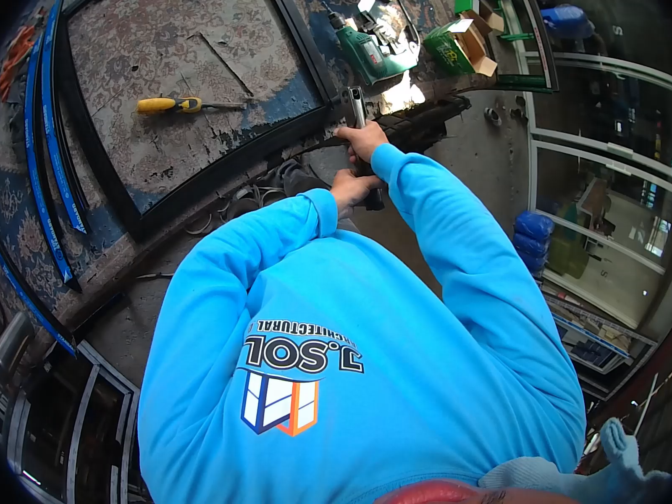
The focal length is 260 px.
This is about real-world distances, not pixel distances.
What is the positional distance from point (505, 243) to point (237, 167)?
0.453m

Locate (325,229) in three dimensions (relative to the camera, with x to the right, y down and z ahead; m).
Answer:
(-0.016, -0.034, 0.397)

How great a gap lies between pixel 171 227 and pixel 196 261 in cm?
25.0

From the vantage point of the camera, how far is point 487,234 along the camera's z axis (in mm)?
277

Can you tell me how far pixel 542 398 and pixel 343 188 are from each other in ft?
1.287

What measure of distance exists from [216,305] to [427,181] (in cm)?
31.3

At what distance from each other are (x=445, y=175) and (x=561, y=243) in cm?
318.7

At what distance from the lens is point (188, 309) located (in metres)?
0.211

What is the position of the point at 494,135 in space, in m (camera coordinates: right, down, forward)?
(1.439, -1.059, 1.867)

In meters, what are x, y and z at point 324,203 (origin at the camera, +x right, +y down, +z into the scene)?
(-0.018, -0.072, 0.379)

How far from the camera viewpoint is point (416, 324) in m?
0.223

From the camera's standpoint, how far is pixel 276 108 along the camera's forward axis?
434 mm

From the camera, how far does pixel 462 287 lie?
28.8 centimetres

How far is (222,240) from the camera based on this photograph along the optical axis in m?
0.287

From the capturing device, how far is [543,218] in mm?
2178

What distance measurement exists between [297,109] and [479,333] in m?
0.487

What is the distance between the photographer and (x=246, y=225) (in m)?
0.315

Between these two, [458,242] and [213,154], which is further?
[213,154]

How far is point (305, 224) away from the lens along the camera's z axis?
364 mm
